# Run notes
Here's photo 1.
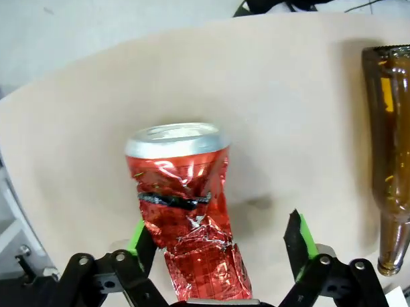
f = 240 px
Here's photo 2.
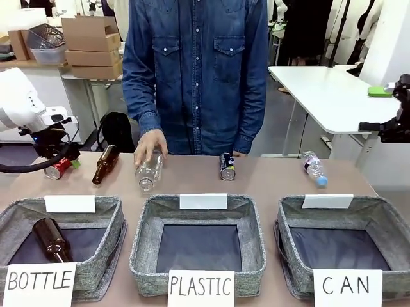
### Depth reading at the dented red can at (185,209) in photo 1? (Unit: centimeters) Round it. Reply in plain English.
From the lens, the dented red can at (185,209) in photo 1 is about 11 centimetres away.

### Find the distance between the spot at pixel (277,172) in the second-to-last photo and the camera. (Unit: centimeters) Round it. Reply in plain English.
The picture puts the spot at pixel (277,172) in the second-to-last photo at a depth of 16 centimetres.

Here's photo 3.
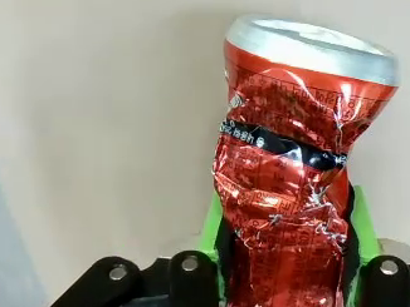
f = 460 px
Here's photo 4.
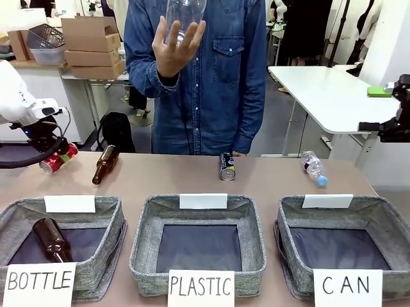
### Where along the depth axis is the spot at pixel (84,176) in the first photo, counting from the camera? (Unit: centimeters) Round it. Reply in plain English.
The camera is separated from the spot at pixel (84,176) in the first photo by 15 centimetres.

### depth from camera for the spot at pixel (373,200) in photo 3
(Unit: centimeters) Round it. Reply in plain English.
The depth of the spot at pixel (373,200) in photo 3 is 19 centimetres.

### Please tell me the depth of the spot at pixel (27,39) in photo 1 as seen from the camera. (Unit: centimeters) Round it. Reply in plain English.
The spot at pixel (27,39) in photo 1 is at a depth of 82 centimetres.

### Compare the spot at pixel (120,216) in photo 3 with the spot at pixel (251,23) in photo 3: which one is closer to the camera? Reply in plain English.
Of the spot at pixel (120,216) in photo 3 and the spot at pixel (251,23) in photo 3, nearest the camera position is the spot at pixel (251,23) in photo 3.

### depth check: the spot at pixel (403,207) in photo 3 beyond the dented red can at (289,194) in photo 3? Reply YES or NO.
YES

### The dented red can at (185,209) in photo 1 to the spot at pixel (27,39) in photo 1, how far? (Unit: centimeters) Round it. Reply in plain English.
Taking depth into account, the dented red can at (185,209) in photo 1 and the spot at pixel (27,39) in photo 1 are 122 centimetres apart.

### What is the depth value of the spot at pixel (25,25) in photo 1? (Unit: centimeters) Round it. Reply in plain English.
The distance from the camera to the spot at pixel (25,25) in photo 1 is 80 centimetres.

